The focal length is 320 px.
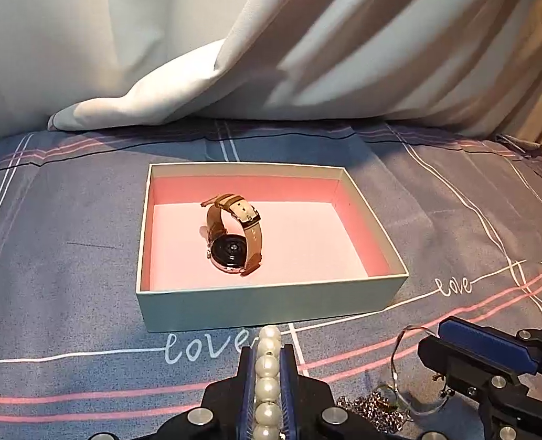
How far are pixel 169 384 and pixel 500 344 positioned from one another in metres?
0.194

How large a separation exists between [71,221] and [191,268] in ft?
0.459

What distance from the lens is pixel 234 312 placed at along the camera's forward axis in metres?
0.210

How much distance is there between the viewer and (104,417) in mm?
151

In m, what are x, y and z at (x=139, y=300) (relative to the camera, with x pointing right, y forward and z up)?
(-0.081, 0.182, -0.047)

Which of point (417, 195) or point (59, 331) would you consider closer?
point (59, 331)

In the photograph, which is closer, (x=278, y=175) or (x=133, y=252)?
(x=133, y=252)

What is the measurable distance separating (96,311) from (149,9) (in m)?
0.370

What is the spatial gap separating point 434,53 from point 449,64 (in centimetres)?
6.0

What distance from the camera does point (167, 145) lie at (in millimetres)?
392

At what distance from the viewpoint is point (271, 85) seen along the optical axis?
372 mm

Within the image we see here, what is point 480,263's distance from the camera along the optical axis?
1.032 ft

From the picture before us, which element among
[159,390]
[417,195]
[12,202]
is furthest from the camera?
[417,195]

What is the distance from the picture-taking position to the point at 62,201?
0.299m

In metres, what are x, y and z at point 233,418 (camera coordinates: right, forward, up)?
(-0.010, 0.073, -0.052)

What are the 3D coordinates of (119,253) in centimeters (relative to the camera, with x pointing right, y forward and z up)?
(-13.0, 25.5, -2.5)

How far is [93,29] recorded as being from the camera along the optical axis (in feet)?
1.025

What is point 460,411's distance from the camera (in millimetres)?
182

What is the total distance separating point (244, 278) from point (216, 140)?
0.748 feet

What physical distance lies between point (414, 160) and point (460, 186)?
84mm

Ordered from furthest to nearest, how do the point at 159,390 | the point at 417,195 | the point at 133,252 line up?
the point at 417,195 → the point at 133,252 → the point at 159,390

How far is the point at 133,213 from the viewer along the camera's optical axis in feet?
0.966

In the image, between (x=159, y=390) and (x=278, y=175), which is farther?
(x=278, y=175)
